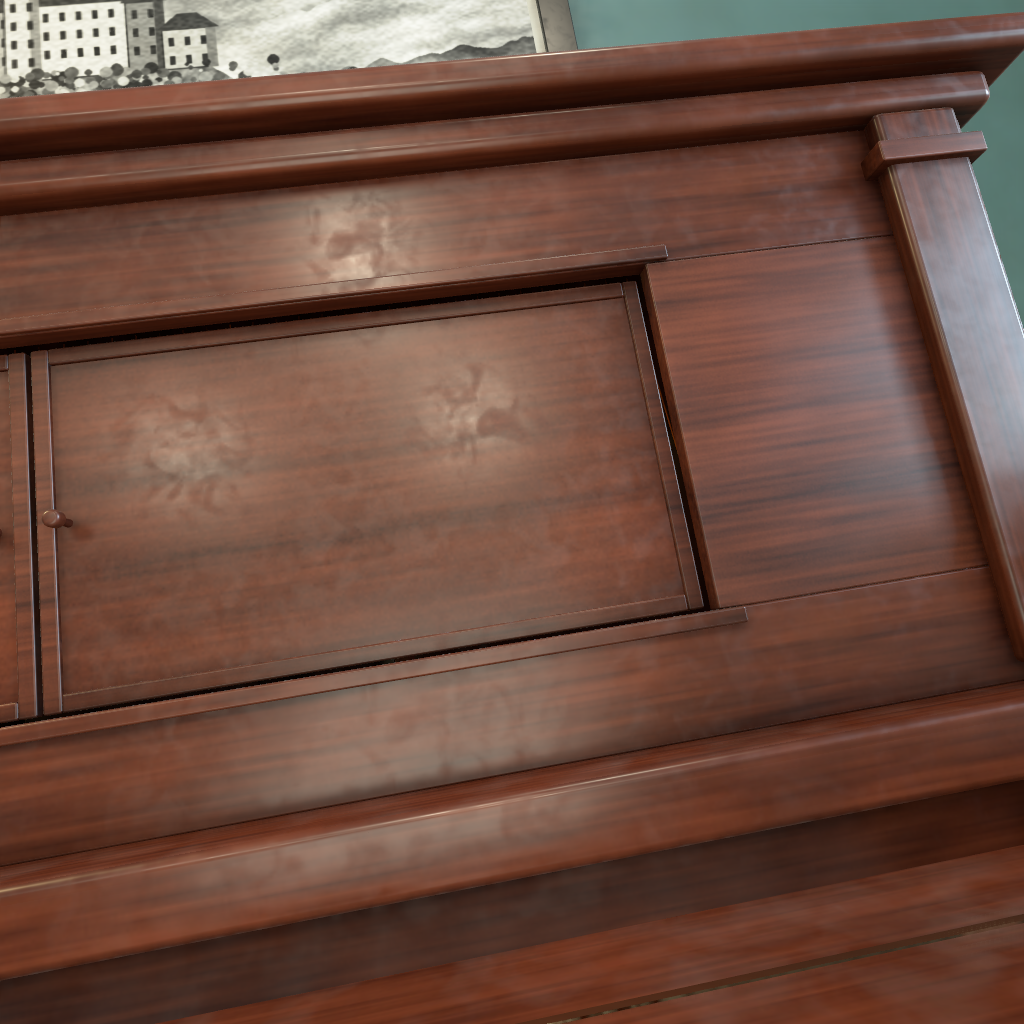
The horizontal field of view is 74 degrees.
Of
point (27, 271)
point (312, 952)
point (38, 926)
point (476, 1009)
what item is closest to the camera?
point (476, 1009)

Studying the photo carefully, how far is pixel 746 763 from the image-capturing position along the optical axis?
46.3 centimetres

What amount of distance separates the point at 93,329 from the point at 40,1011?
49.9 centimetres

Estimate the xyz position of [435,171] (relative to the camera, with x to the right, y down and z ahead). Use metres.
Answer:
(-0.068, -0.301, 0.601)

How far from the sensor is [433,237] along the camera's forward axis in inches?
23.18

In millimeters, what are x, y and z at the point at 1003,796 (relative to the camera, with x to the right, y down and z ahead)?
(382, 221, 529)

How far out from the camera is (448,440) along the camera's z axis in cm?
58.2

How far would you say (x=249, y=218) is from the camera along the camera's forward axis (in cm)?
58.1

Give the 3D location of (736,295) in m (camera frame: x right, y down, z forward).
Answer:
(0.197, -0.190, 0.597)

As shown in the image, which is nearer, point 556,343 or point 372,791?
point 372,791

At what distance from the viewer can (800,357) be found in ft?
1.93

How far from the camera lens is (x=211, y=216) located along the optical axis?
0.58 meters

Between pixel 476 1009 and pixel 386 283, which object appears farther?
pixel 386 283

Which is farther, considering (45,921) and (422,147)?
(422,147)

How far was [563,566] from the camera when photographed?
56.8cm

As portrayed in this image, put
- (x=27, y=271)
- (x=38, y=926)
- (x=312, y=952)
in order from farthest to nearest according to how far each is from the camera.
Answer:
(x=27, y=271)
(x=312, y=952)
(x=38, y=926)

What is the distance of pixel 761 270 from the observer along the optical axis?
0.60 metres

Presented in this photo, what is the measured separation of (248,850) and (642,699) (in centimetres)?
29.3

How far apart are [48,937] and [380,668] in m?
0.25

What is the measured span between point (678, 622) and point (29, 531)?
20.48 inches

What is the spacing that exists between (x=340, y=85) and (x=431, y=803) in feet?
1.83

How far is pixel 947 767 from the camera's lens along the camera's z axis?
1.546 ft

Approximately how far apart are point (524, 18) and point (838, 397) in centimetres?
89.4
